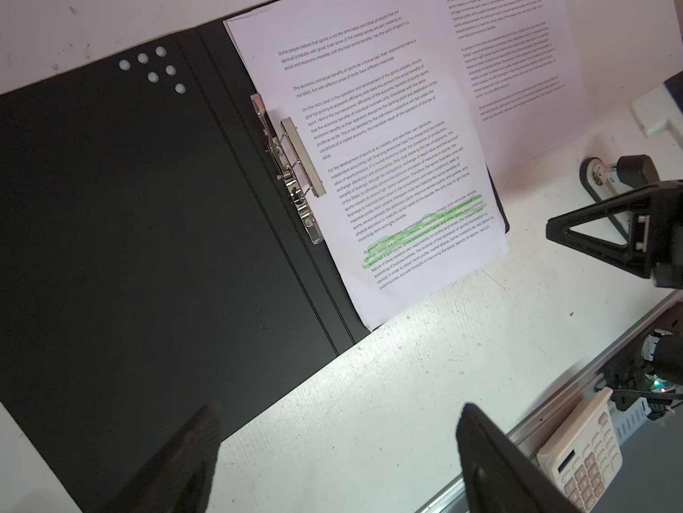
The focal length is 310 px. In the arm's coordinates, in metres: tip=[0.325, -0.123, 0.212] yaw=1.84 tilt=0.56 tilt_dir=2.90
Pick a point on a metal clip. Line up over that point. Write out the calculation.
Metal clip: at (287, 174)
Going straight down, the gripper lands at: (264, 315)
Gap right in the image ≈ 0.019 m
Gap up in the image ≈ 0.121 m
Image right, in the arm's axes = (cos(yaw), sin(yaw)) = (cos(1.84), sin(1.84)) = (-0.266, 0.964)
Image up, in the arm's axes = (-sin(yaw), cos(yaw)) = (-0.964, -0.266)
Move = gap right × image right + gap up × image up = 0.019 × (-0.266, 0.964) + 0.121 × (-0.964, -0.266) = (-0.122, -0.014) m
Goal = tip + move = (0.325, -0.123) + (-0.122, -0.014) = (0.203, -0.137) m
Distance to move = √((-0.122)² + (-0.014)²) = 0.123 m
Lined up before moving (within 0.02 m)? 0.123 ≥ 0.02, so no
